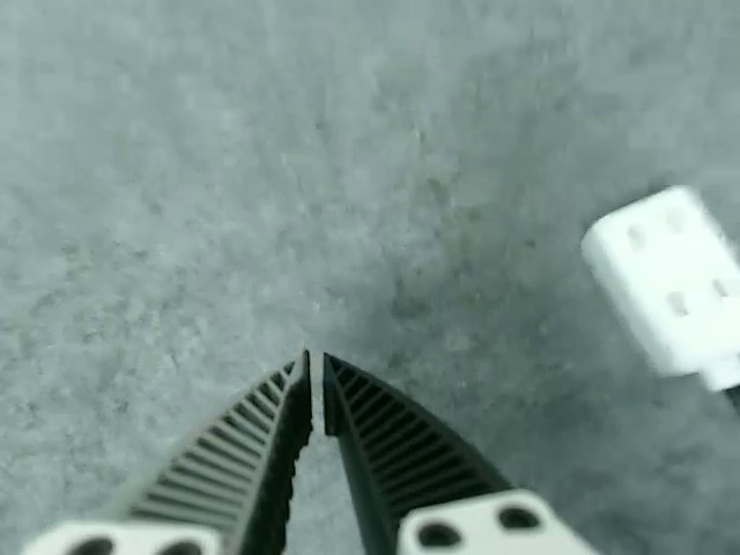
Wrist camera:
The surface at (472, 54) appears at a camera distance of 142 millimetres.
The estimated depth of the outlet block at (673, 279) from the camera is 132 millimetres.
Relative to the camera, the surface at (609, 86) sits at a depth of 138 millimetres.
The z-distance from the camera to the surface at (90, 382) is 153 millimetres.
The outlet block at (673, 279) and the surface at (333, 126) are 97 millimetres apart.
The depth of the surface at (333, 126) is 146 millimetres.
